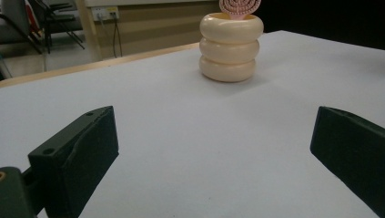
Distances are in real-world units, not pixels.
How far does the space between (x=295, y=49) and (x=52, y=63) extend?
278.2 centimetres

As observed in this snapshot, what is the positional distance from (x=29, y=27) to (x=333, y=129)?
12.825 ft

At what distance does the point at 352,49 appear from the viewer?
0.50 metres

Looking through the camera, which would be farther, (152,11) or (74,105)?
(152,11)

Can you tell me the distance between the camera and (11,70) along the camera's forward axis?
2242 mm

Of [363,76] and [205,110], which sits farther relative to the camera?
[363,76]

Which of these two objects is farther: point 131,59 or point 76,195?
point 131,59

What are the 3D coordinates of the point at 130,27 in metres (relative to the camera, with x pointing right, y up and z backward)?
(-0.464, 0.607, -1.478)

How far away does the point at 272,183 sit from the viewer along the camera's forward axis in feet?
0.57

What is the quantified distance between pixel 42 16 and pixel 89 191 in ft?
12.73

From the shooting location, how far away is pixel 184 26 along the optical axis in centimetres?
167.6

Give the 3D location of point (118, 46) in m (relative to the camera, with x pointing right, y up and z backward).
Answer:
(-0.560, 0.477, -1.499)

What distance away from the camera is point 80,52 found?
274.8 cm

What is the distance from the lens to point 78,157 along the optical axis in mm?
64

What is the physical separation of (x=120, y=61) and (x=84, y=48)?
2.90 m

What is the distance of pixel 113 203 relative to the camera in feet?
0.52

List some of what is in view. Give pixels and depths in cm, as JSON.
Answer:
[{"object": "holder", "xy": [231, 46], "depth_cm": 30.8}]

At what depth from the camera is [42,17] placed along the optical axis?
293.9 cm
